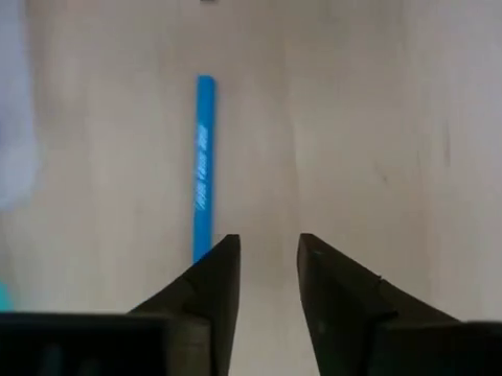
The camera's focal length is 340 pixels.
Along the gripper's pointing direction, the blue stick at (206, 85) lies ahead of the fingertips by 5 cm.
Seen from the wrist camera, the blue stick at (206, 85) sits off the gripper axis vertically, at 5 cm up.
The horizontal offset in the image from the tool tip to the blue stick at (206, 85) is 2 cm to the left.
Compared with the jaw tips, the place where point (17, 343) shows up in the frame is lower.
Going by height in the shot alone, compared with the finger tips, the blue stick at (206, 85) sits higher.
